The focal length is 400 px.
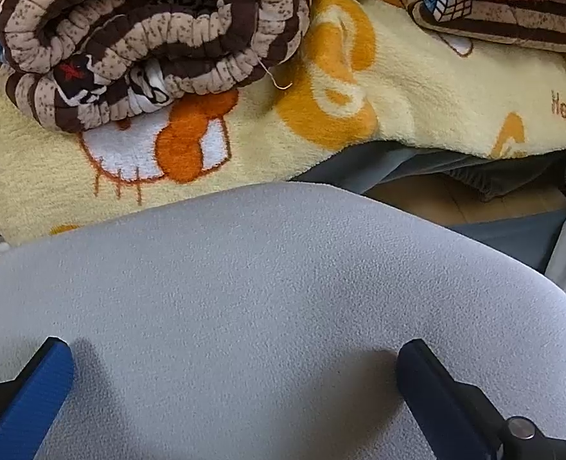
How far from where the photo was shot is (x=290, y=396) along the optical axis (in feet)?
0.34

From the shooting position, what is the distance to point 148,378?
0.10m

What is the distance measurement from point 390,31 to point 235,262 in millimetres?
189

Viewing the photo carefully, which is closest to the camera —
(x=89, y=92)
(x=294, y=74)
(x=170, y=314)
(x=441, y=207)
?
(x=170, y=314)

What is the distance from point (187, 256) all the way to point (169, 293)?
15 mm

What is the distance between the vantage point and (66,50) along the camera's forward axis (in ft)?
0.51

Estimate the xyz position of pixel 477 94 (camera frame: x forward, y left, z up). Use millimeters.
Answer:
(241, -138, 94)

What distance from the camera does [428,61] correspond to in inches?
9.05

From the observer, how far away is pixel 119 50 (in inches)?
6.41

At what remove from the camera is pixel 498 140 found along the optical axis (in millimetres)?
247

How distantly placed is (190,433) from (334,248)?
7.6 cm

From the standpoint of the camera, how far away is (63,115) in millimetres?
171

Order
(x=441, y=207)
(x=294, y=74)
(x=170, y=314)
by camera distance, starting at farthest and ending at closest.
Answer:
(x=441, y=207) > (x=294, y=74) > (x=170, y=314)

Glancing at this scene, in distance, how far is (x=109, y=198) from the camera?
0.718ft

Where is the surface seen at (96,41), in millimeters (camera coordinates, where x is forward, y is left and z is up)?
(160, 88, 92)

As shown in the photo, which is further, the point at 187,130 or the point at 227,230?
the point at 187,130

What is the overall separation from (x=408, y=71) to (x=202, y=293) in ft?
0.62

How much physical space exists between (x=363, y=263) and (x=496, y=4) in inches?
8.71

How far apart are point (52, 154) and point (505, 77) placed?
1.050ft

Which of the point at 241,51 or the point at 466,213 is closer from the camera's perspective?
the point at 241,51

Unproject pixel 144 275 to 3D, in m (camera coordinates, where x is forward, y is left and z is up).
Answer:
(0.126, 0.046, -0.015)

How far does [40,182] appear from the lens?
0.673 ft

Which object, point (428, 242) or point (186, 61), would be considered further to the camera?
point (186, 61)
